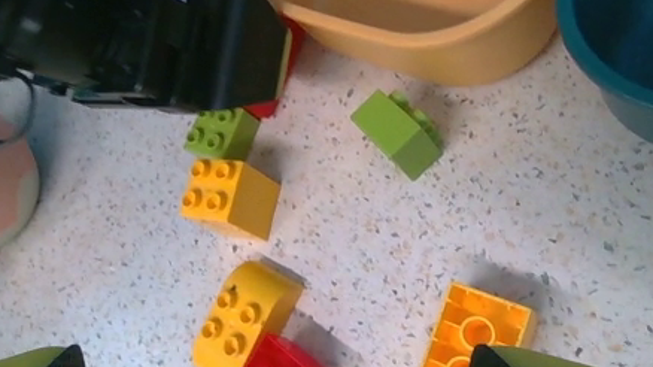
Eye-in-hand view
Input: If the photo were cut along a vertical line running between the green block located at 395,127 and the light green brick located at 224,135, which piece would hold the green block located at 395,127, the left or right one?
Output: right
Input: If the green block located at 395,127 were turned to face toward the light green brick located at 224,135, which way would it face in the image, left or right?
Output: left
